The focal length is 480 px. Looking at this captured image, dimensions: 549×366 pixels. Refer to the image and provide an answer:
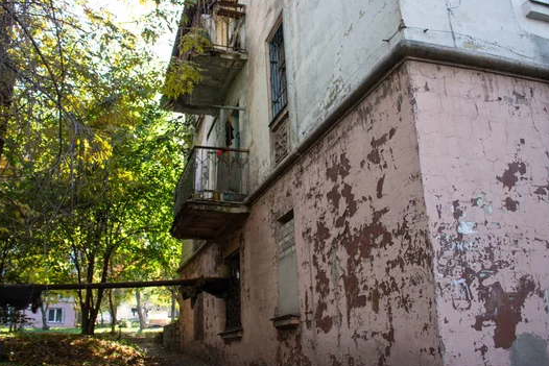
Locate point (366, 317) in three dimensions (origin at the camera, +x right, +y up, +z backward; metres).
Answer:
(0.98, -1.43, -5.15)

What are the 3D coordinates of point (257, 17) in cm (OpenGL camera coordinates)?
(-36, 345, -1013)

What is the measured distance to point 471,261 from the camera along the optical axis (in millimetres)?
4344

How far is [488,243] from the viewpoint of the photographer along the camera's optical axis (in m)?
4.47

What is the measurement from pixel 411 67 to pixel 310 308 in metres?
3.37

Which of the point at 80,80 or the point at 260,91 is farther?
the point at 260,91

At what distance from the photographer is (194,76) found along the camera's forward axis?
8.45 m

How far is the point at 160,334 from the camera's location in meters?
21.3

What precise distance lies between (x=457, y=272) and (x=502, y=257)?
552mm

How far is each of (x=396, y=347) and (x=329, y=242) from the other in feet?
5.77

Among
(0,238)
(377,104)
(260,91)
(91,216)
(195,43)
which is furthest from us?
(91,216)

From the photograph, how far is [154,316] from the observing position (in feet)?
239

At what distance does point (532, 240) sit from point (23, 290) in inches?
364

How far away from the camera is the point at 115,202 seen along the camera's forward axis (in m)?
15.7

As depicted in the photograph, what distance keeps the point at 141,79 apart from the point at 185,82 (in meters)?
1.29

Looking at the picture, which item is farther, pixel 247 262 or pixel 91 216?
pixel 91 216

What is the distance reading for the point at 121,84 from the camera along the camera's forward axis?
6163mm

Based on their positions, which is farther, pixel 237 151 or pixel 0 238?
pixel 0 238

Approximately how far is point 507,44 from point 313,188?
2898mm

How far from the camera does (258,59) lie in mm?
9762

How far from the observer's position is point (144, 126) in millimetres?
13965

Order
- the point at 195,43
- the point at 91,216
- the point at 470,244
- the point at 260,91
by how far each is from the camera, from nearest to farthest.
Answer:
1. the point at 470,244
2. the point at 195,43
3. the point at 260,91
4. the point at 91,216

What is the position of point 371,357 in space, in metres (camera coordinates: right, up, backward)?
(1.00, -1.81, -5.01)
